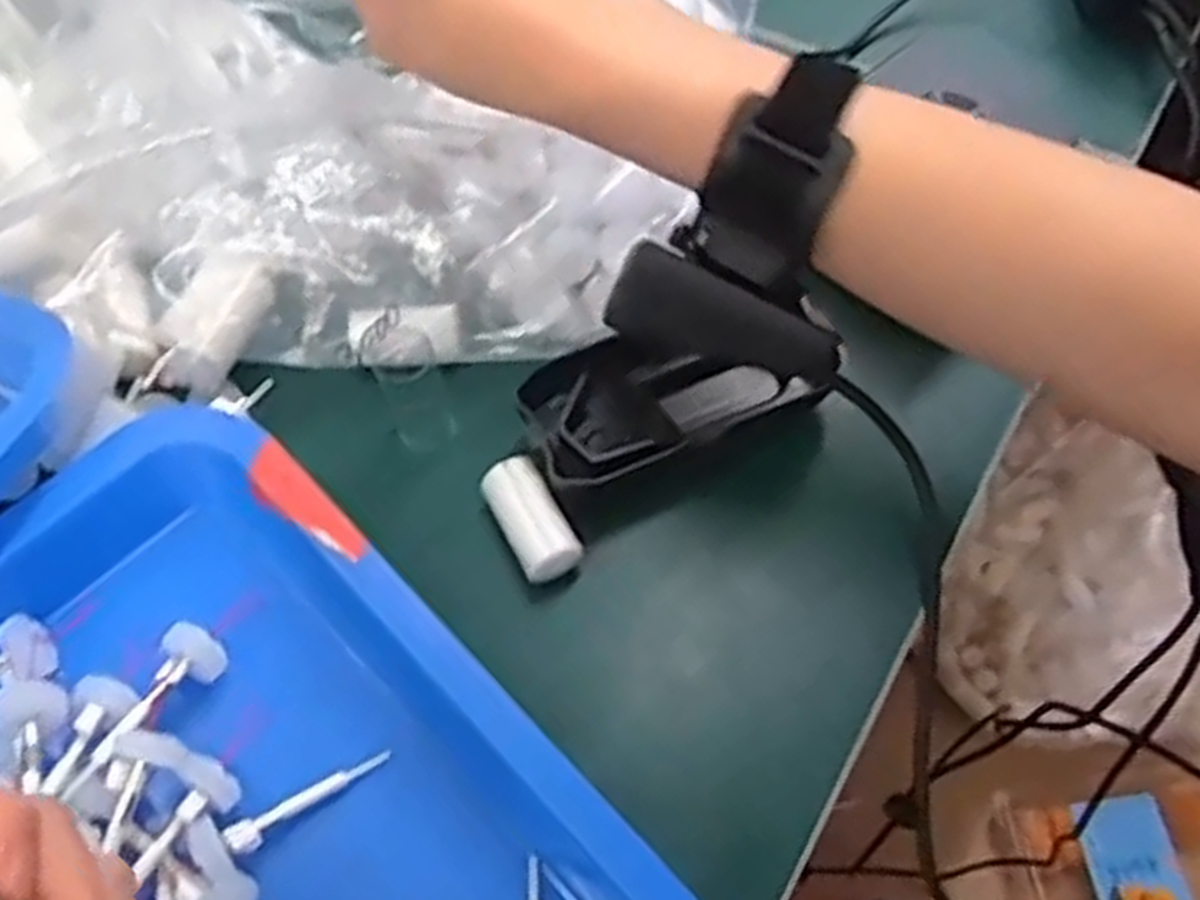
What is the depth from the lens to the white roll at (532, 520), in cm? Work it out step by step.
Opposite edges: (501, 460), (564, 576)
True size parallel to the image plane ≈ 4.6 cm
Size in the image = √((564 - 501)² + (576 - 460)²) = 132 px
Focal length ≈ 1130 px
Distance from the camera = focal length · true size / size in the image = 1130 · 4.6 / 132 = 39.4 cm
